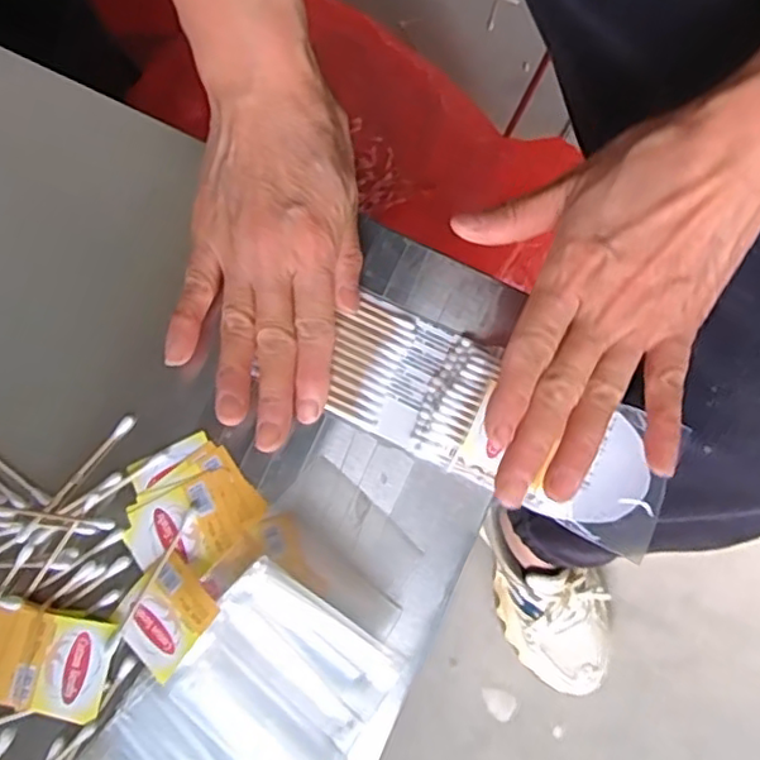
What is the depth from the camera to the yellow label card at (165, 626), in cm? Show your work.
Edges: (199, 580), (130, 649)
Real span parallel to the image plane ≈ 4.4 cm
Span in pixels = √((199 - 130)² + (649 - 580)²) = 98 px
Focal length ≈ 710 px
Depth = focal length · real span / span in pixels = 710 · 4.4 / 98 = 31.9 cm
